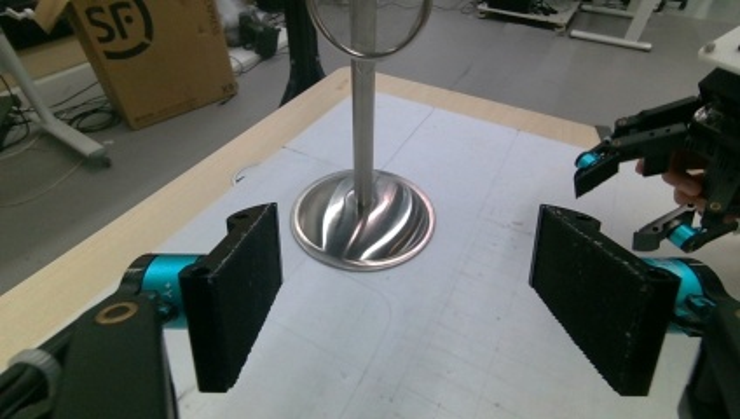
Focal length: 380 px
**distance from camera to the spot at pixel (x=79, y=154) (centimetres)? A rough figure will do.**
150 centimetres.

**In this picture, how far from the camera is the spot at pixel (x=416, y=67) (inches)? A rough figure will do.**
92 inches.

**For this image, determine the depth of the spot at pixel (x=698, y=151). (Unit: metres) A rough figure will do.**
0.27 metres.

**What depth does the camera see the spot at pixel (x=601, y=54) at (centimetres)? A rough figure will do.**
257 centimetres.

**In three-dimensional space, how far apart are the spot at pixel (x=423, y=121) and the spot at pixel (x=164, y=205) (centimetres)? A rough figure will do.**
35 centimetres.

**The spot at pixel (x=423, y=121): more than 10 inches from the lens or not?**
Yep.

